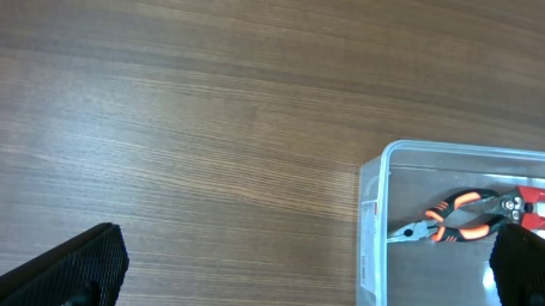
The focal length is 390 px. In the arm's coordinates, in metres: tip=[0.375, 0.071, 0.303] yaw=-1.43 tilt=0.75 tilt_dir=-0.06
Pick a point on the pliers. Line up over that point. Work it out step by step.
Pliers: at (476, 232)
Going straight down, the gripper lands at: (253, 219)
Offset right in the image ≈ 0.242 m
Offset up in the image ≈ -0.012 m
Image right, in the arm's axes = (cos(yaw), sin(yaw)) = (cos(-1.43), sin(-1.43)) = (0.140, -0.990)
Image up, in the arm's axes = (-sin(yaw), cos(yaw)) = (0.990, 0.140)
Move = offset right · image right + offset up · image up = 0.242 · (0.140, -0.990) + (-0.012) · (0.990, 0.140) = (0.022, -0.241) m
New position = tip + move = (0.375, 0.071) + (0.022, -0.241) = (0.397, -0.170) m
Distance to move = √(0.022² + (-0.241)²) = 0.242 m
Already lined up (within 0.02 m)? 0.242 ≥ 0.02, so no
